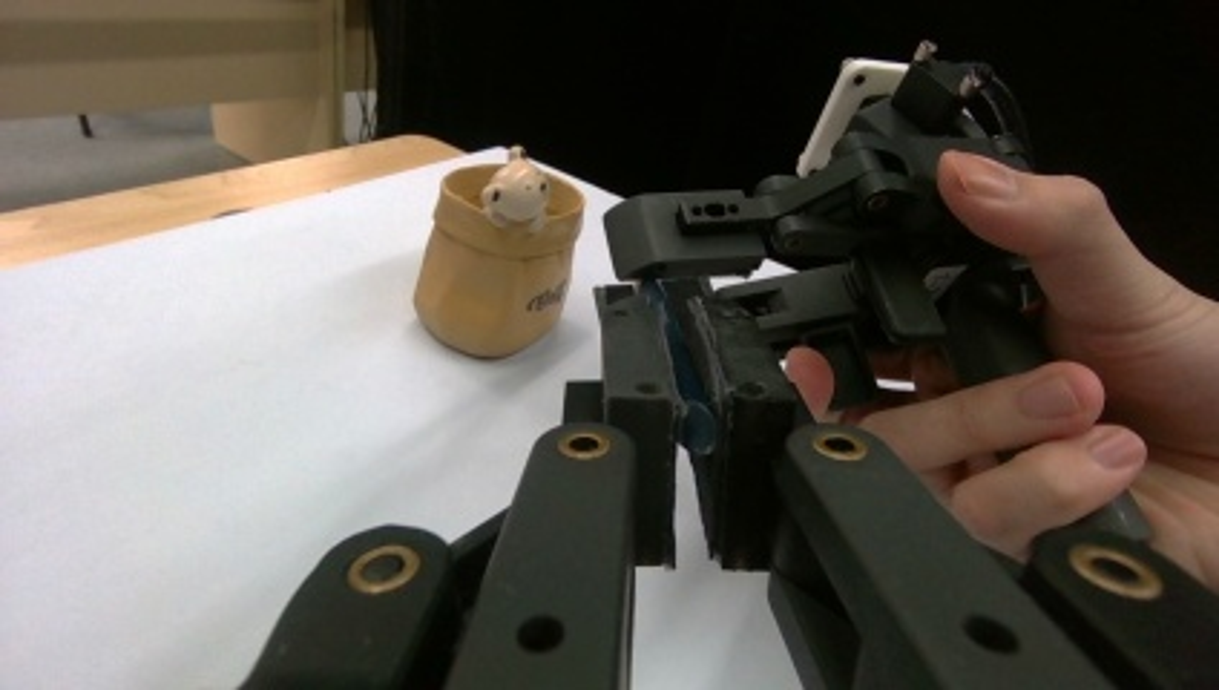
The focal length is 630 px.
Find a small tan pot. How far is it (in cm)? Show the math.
Pixel: (493, 283)
Edge pixels: (428, 246), (568, 277)
Size in pixels = sqrt((568 - 428)^2 + (277 - 246)^2) = 143 px
True size: about 7.2 cm
Distance = focal length * true size / size in pixels = 630 * 7.2 / 143 = 31.7 cm
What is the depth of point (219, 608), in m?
0.193
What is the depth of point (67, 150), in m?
1.831
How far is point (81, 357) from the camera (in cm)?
26.5
